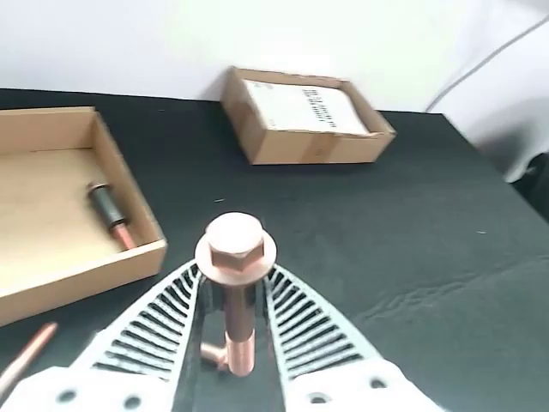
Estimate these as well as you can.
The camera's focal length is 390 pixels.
(1) Which one's nearer, point column 395, row 74 or point column 491, row 373?
Solution: point column 491, row 373
(2) The tilted copper bolt at column 233, row 249 is less than 0.2 m from camera, true?
Solution: yes
(3) what is distance of point column 405, row 347 to the camera
Answer in m.
Solution: 0.356 m
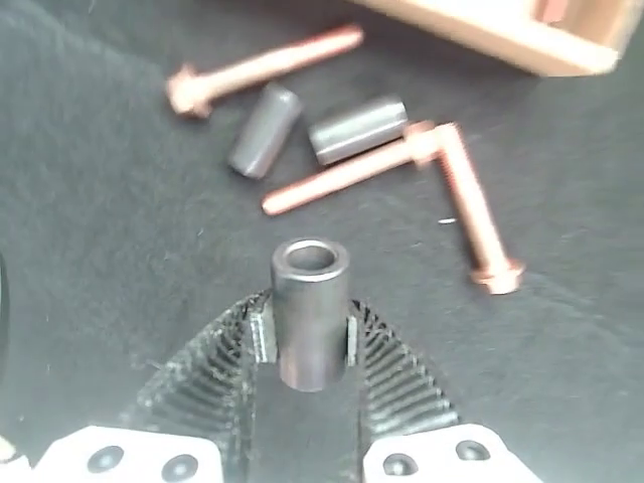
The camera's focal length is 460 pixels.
(4) Which one's nearer, the dark steel sleeve at column 310, row 287 or the black cloth at column 122, row 231?
Solution: the dark steel sleeve
(5) Point column 220, row 125 is less than 0.5 m from camera, true?
Solution: yes
(6) what is distance of point column 558, row 251 to the camera
Answer in m.
Solution: 0.206 m
